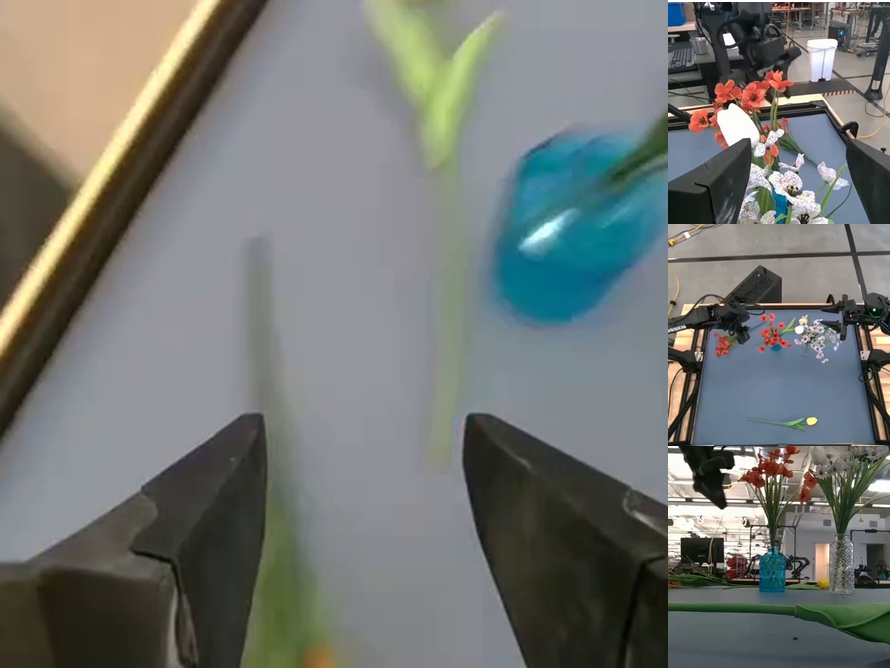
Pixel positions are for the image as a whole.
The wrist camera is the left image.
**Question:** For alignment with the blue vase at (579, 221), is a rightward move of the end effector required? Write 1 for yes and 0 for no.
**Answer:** 1

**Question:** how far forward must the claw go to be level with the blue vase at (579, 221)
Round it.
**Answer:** I'd say 14 centimeters.

